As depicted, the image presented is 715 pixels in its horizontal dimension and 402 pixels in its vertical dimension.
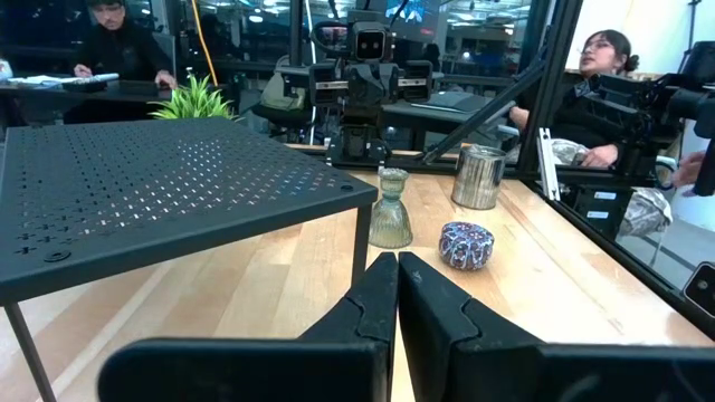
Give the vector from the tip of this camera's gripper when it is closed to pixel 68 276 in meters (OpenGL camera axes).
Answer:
(-0.142, -0.013, -0.052)

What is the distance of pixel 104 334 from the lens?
30.2cm

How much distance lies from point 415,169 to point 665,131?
1.636ft

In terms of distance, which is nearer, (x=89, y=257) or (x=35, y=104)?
(x=89, y=257)

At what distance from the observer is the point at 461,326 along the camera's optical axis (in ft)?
0.205

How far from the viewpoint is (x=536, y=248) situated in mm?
492

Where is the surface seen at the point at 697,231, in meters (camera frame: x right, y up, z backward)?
(2.276, -0.183, -2.417)

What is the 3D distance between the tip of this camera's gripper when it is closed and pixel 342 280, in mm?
293

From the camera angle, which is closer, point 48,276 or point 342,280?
point 48,276

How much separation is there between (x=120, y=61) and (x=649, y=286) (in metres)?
2.809

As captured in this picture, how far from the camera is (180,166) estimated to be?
29.3 centimetres

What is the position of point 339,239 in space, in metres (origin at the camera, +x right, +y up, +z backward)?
(-0.028, -0.046, -0.477)

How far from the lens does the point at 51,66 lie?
107.31 inches

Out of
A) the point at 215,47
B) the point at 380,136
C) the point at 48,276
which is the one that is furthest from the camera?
the point at 215,47

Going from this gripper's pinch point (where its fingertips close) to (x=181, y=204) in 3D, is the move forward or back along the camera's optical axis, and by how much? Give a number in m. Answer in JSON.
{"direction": "forward", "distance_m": 0.116}

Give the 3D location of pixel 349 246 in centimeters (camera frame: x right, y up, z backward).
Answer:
(-1.5, -5.3, -46.3)

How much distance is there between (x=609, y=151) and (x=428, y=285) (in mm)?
913

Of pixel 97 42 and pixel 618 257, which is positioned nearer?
pixel 618 257

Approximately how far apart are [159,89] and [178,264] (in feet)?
7.326

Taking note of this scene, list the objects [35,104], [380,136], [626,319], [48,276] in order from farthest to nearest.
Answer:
1. [35,104]
2. [380,136]
3. [626,319]
4. [48,276]

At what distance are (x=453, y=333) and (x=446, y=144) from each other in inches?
28.62

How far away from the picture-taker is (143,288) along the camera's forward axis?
35.9 cm

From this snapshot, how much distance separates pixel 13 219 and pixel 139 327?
0.153m

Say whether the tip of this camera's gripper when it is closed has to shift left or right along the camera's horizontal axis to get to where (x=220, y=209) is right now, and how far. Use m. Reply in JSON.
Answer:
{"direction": "left", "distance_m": 0.097}

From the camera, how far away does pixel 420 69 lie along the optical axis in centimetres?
56.4

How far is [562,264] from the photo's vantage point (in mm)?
456

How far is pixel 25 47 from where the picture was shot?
8.738 ft
